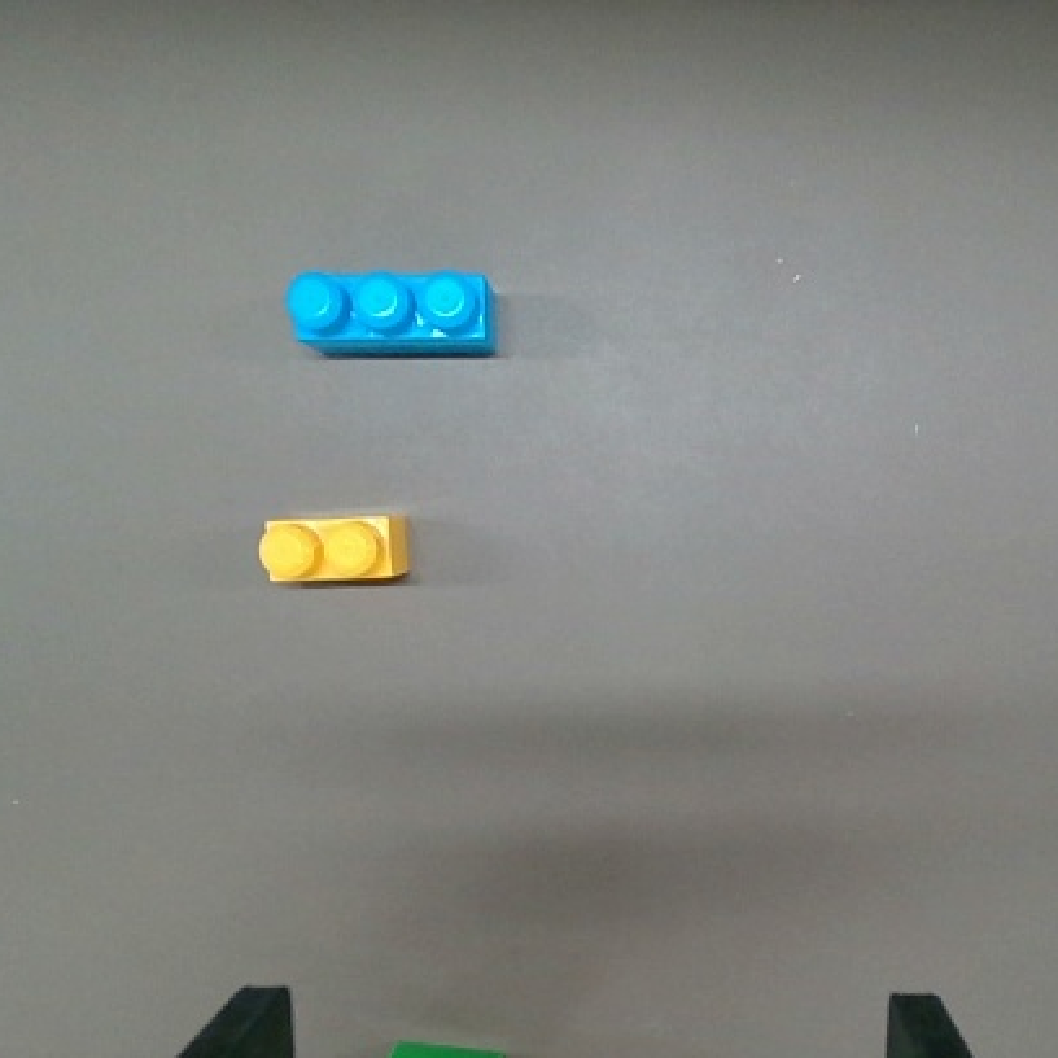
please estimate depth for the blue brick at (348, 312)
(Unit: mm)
The depth is 488 mm.
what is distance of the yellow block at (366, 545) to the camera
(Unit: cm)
49.6 cm from the camera.
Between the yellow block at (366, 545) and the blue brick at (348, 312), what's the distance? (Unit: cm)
They're about 11.4 cm apart.
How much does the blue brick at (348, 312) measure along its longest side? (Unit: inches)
around 3.8 in
